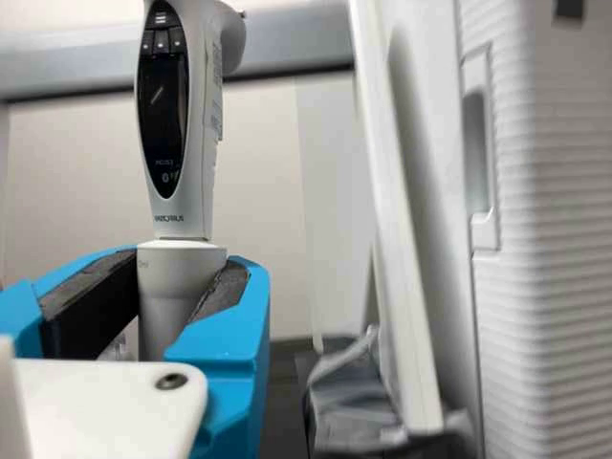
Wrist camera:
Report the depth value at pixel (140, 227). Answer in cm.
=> 87.3 cm.
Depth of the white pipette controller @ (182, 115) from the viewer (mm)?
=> 120 mm.
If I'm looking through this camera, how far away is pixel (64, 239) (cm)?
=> 87.6 cm.
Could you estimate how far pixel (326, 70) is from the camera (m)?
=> 0.281 m.
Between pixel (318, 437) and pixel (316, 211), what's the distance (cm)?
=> 30.5 cm.
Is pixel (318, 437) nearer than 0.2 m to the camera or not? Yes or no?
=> No.
